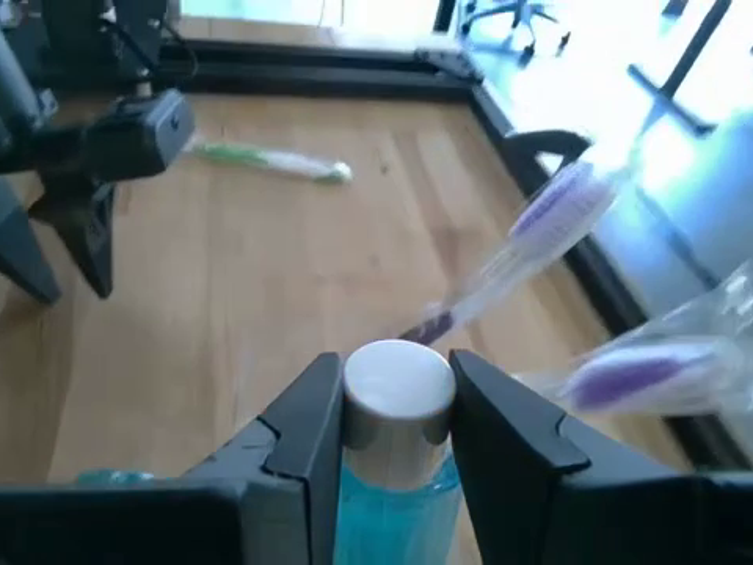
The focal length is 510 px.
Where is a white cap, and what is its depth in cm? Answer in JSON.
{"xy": [396, 374], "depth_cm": 9.5}
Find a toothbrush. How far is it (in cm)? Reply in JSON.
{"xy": [578, 196], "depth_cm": 14.9}
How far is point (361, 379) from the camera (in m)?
0.094
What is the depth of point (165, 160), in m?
0.218
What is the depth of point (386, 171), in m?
0.424
